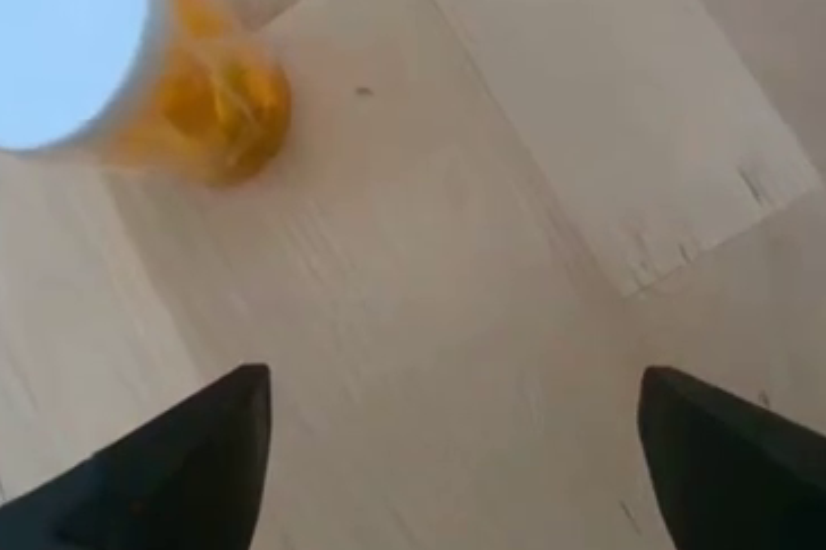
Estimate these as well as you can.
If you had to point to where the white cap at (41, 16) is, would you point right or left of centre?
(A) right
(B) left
(B) left
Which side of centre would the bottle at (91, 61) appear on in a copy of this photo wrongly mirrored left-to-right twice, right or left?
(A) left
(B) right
(A) left
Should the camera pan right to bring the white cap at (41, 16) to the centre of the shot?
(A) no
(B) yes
(A) no
